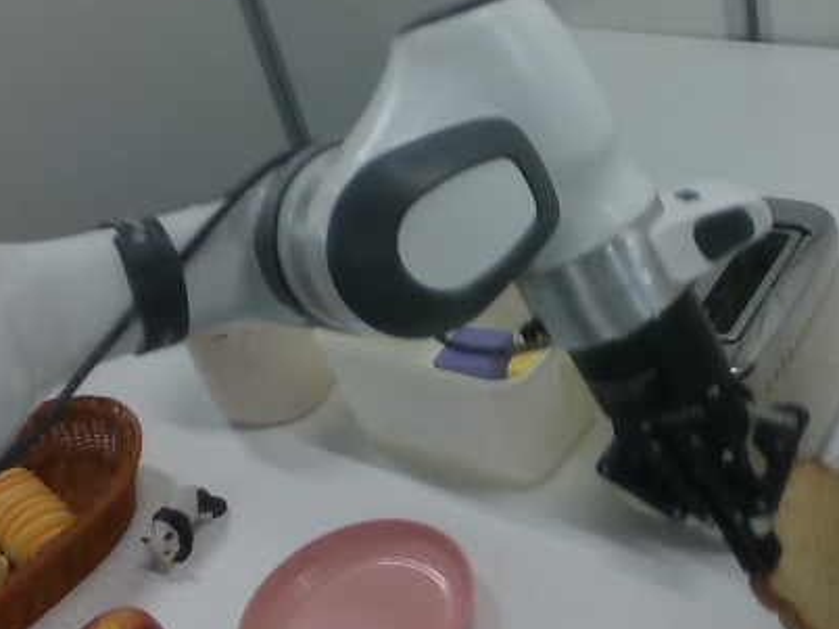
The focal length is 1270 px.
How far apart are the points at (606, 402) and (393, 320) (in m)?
0.149
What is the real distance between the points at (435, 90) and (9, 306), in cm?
20.3
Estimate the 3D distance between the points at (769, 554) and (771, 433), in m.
0.087
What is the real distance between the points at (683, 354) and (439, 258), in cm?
15.5
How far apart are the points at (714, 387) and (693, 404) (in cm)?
1.5
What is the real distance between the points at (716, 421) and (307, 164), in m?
0.249
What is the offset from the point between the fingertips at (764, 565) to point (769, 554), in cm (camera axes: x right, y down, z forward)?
-0.1, -0.9, -1.6
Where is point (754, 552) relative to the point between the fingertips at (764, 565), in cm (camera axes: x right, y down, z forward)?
-0.9, -1.1, -1.7
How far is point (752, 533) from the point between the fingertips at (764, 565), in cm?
3.1
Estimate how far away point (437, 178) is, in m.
0.550
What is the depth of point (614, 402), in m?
0.655
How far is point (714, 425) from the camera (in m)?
0.667
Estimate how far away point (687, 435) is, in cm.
67.9
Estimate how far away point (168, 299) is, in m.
0.616
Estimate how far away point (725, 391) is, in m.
0.656
